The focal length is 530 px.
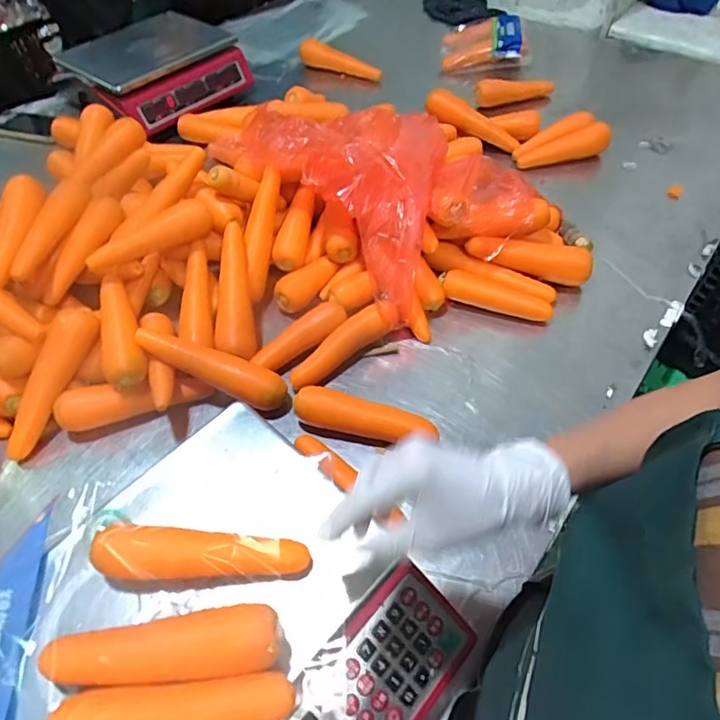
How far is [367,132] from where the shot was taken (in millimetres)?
746

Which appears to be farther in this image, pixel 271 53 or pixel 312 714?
pixel 271 53

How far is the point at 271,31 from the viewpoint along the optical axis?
47.91 inches

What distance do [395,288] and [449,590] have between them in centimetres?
36.1

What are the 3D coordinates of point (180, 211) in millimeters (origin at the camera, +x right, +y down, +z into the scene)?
(-228, -188, 672)

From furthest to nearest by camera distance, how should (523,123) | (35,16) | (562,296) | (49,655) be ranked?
(35,16), (523,123), (562,296), (49,655)

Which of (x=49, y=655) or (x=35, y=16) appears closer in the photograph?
(x=49, y=655)

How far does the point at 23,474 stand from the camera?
2.031ft

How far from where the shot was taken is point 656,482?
0.295 m

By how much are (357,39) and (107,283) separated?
39.28 inches

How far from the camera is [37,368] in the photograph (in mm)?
594

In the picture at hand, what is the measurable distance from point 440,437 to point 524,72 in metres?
0.885

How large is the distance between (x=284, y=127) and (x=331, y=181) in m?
0.094

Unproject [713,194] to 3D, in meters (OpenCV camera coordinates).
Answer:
(0.590, -0.277, 0.886)

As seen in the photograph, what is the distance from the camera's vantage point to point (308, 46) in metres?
1.112

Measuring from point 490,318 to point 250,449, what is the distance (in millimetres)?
398

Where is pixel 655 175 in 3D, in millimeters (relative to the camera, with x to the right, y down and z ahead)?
(510, -318, 915)

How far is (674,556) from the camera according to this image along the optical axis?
0.789 feet

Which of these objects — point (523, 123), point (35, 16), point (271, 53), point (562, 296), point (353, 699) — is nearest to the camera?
point (353, 699)

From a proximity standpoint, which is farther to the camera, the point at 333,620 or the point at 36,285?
the point at 36,285

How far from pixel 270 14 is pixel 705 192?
1.058 metres

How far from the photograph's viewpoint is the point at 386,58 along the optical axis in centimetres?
125.7

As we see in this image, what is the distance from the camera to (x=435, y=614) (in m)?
0.456
